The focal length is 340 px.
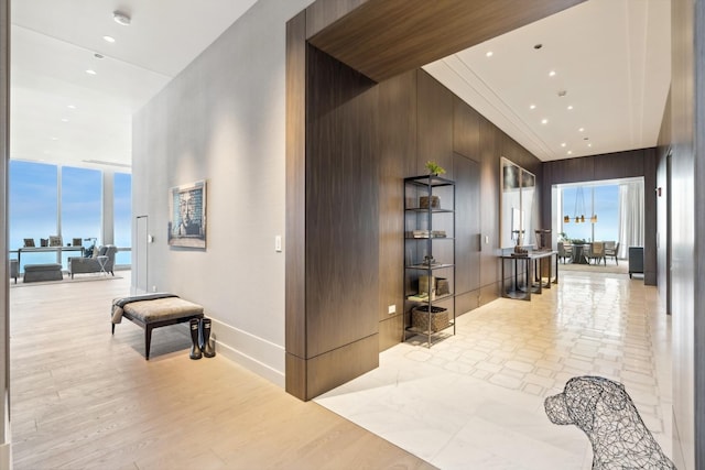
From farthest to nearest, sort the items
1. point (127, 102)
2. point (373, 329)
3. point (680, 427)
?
point (127, 102) > point (373, 329) > point (680, 427)

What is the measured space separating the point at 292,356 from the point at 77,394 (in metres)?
1.72

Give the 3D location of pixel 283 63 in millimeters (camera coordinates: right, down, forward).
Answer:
(-590, -1473, 2893)

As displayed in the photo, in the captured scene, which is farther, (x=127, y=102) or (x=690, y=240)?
(x=127, y=102)

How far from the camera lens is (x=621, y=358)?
351 centimetres

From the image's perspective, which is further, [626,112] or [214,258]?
[626,112]

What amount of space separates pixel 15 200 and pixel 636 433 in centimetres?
1564

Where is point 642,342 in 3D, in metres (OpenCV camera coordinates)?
(3.42, 1.27, 3.98)

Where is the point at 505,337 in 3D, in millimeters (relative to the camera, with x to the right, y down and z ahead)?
(1883, 1264, 4164)

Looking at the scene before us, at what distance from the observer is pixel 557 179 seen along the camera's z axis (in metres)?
9.74

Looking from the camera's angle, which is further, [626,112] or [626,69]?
[626,112]

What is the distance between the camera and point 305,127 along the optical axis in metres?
2.62

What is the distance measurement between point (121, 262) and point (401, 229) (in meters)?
12.5

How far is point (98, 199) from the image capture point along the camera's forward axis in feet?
39.3

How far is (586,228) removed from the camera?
15.6 m

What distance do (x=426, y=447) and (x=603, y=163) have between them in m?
10.1

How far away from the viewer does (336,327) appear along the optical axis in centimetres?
282

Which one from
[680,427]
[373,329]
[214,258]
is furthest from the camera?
[214,258]

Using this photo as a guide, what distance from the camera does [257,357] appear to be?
312cm

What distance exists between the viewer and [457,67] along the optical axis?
14.3 ft

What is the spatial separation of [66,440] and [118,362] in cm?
137

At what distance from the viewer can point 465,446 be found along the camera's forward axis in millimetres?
2023

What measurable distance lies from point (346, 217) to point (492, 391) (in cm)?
186
